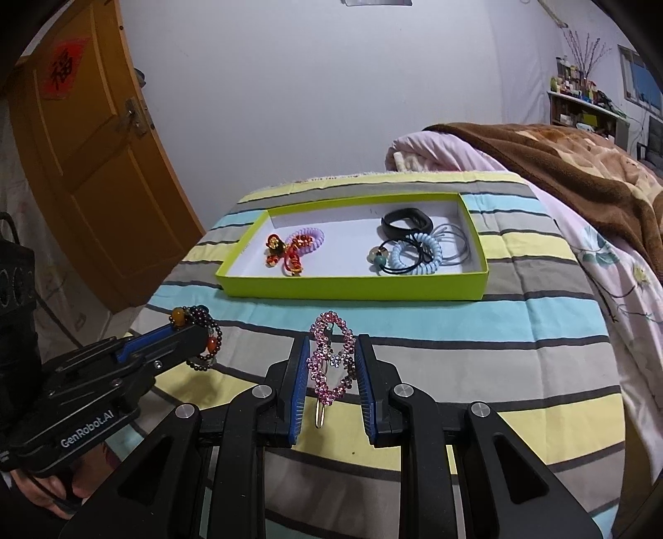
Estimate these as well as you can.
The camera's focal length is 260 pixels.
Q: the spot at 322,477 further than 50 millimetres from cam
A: yep
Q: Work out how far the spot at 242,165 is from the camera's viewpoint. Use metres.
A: Roughly 1.220 metres from the viewpoint.
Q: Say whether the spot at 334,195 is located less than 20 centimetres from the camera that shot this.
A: nope
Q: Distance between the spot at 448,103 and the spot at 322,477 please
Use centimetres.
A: They're about 171.0 centimetres apart.
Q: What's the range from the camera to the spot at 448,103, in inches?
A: 44.9 inches, roughly.
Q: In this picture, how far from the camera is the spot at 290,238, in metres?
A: I'd estimate 0.336 metres.
